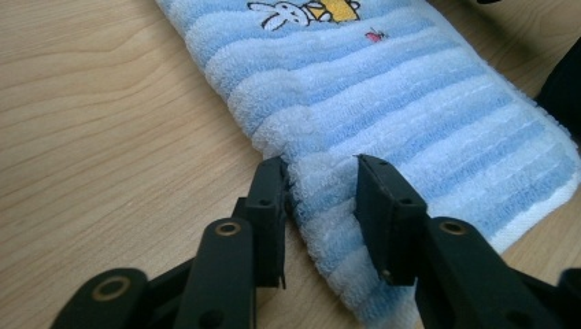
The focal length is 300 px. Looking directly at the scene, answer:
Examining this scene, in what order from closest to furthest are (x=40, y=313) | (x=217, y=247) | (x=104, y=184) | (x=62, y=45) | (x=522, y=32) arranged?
(x=217, y=247) → (x=40, y=313) → (x=104, y=184) → (x=62, y=45) → (x=522, y=32)

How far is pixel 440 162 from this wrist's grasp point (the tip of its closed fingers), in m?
0.051

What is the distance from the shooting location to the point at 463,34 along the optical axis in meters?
0.180

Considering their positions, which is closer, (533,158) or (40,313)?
(40,313)

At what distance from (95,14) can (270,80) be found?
0.103 meters

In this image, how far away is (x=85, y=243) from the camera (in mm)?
97

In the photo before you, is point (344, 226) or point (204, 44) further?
point (204, 44)

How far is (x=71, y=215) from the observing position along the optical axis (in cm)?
10.0

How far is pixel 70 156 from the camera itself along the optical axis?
110mm

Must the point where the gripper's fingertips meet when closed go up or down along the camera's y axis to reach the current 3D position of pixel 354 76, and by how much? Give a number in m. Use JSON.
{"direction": "up", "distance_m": 0.045}

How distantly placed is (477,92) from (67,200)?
171 mm

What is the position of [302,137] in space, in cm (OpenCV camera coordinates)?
(0.4, -1.0, 10.9)

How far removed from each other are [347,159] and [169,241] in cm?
6.6

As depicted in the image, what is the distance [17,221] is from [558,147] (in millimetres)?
210

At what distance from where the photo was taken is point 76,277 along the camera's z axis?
92 millimetres

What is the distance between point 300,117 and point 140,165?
6.3 cm

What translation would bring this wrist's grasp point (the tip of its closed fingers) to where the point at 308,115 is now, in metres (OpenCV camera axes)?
(-0.003, -0.026, 0.001)

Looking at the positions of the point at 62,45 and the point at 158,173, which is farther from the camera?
the point at 62,45

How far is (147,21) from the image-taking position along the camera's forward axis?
148mm

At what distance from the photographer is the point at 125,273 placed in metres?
0.058

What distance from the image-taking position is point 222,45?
118 mm

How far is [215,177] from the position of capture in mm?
114

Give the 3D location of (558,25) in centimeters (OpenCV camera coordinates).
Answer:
(18.1, -9.4, 20.0)

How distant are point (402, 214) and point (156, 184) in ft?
0.281

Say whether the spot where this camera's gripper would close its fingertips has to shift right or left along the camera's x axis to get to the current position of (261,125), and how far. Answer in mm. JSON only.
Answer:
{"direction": "left", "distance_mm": 21}

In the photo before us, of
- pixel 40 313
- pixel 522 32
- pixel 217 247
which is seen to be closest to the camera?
pixel 217 247

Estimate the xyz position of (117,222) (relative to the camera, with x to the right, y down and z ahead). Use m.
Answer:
(-0.060, 0.020, 0.101)
